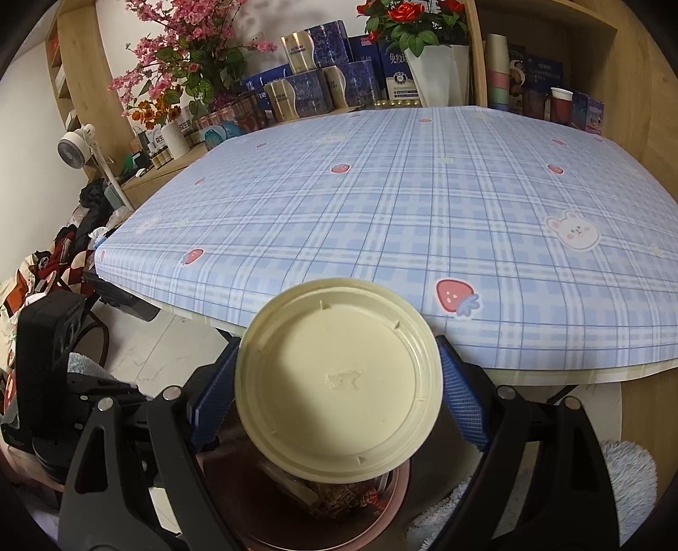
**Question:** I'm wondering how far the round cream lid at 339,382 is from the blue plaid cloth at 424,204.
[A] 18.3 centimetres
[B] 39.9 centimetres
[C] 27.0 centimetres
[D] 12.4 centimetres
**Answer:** [A]

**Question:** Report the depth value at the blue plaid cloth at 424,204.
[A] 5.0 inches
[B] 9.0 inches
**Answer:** [B]

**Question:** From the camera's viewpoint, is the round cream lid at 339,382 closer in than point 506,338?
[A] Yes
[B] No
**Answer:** [A]

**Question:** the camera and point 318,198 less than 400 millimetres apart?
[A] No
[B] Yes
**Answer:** [B]

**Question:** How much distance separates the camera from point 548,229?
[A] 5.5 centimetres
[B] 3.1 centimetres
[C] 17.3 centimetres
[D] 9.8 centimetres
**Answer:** [C]

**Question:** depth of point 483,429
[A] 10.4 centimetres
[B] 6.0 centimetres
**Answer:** [B]

